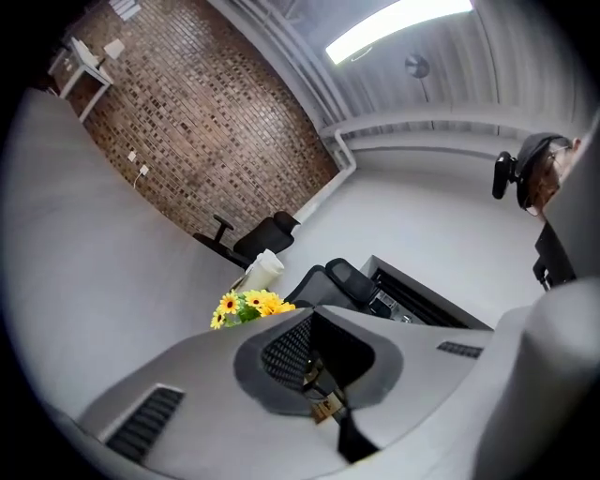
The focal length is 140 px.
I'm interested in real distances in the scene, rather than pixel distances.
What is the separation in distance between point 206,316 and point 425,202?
158.8 cm

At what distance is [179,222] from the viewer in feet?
4.20

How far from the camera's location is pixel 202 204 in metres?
1.37

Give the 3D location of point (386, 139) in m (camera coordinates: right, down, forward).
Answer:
(0.745, -0.940, 1.141)

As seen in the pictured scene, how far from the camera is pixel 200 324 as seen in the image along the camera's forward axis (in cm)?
21.5

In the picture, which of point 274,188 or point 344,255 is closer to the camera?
point 344,255

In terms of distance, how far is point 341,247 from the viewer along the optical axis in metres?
1.30

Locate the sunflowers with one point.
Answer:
(246, 307)

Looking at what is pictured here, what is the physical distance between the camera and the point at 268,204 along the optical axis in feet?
5.85

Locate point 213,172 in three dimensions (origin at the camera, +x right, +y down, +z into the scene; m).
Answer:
(-1.091, -0.683, 1.315)

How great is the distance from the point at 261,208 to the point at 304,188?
0.67m

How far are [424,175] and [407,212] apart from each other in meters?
0.59

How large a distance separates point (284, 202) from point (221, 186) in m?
0.82

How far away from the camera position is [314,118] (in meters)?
1.62

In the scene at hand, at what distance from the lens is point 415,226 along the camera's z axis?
3.306 feet

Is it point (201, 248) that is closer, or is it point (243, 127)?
point (201, 248)

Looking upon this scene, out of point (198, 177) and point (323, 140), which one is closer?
point (198, 177)

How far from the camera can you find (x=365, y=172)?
1.89 metres
